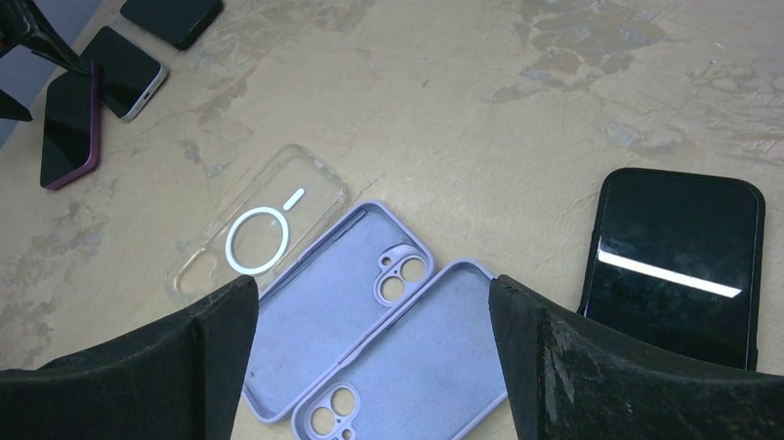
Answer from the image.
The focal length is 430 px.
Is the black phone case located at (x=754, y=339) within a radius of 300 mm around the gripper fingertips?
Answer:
Yes
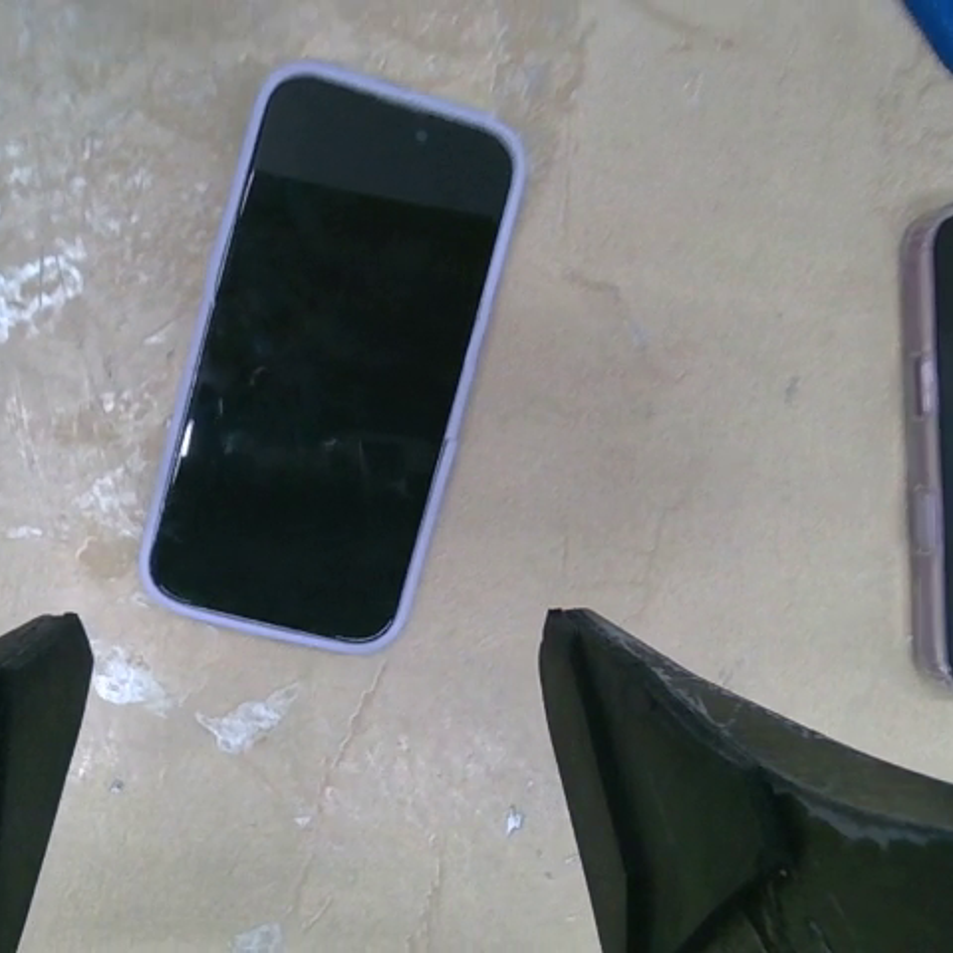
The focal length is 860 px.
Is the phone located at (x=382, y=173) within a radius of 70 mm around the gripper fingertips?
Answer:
No
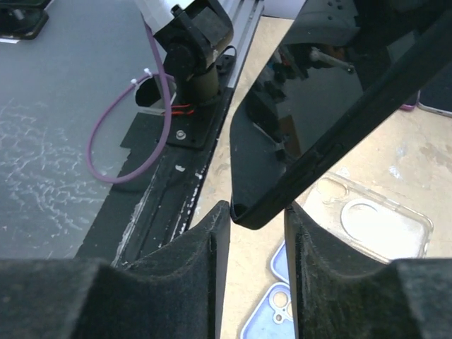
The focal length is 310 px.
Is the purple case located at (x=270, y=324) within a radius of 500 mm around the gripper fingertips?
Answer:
Yes
